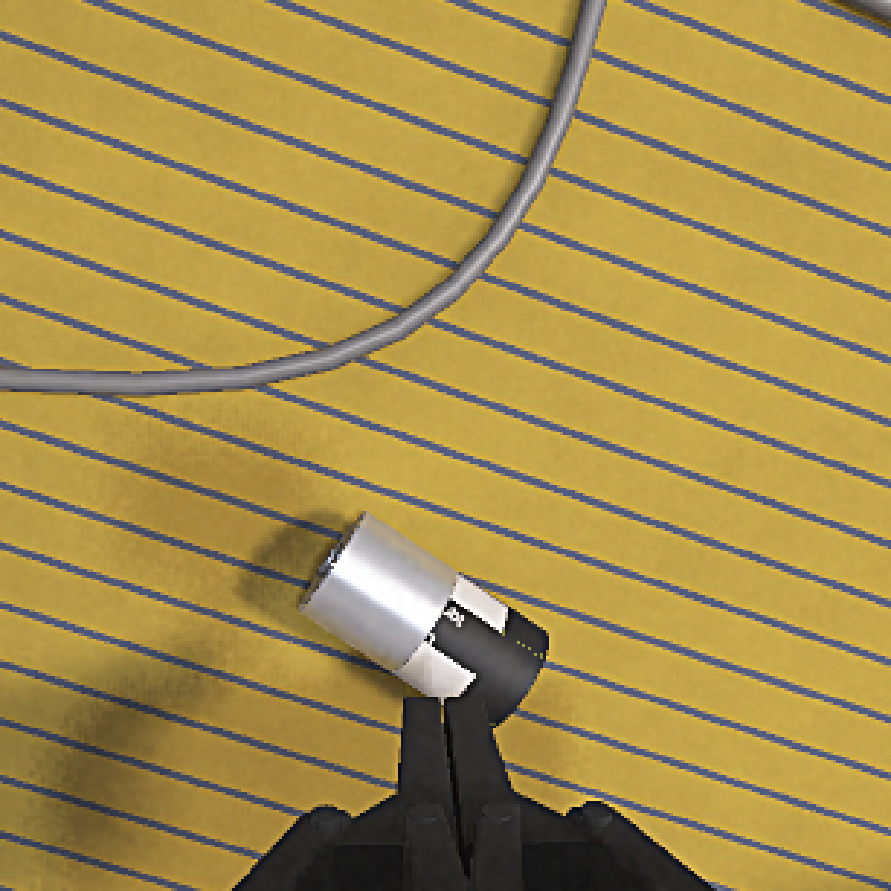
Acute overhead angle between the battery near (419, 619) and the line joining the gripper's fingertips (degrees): 35°
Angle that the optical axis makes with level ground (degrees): 83°
